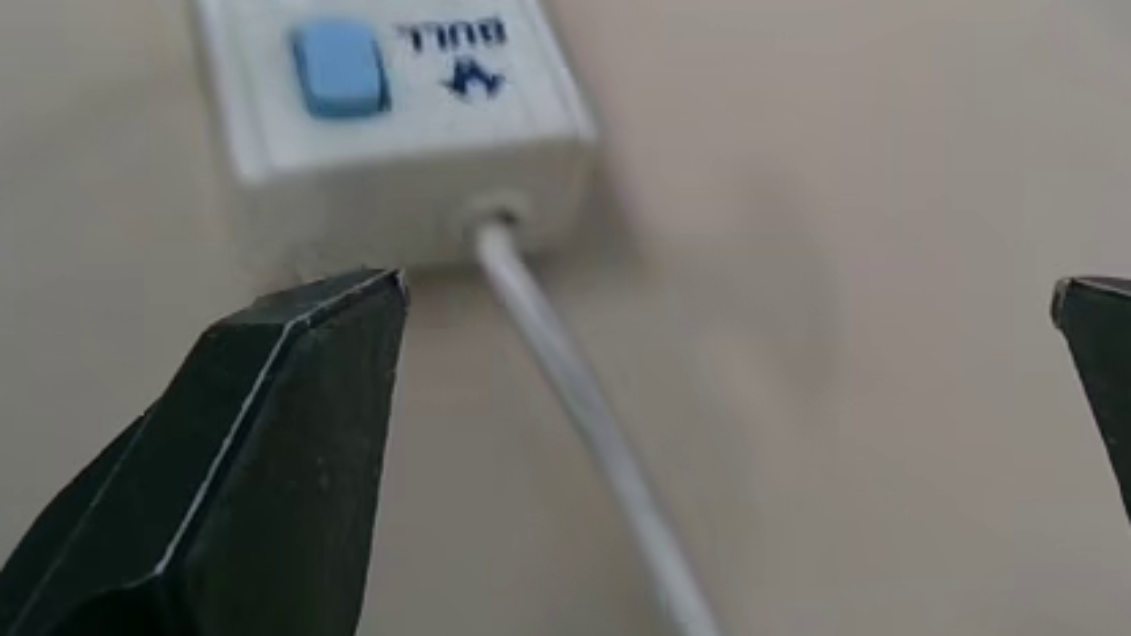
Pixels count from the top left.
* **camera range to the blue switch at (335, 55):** 18 cm.
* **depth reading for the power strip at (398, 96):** 19 cm.
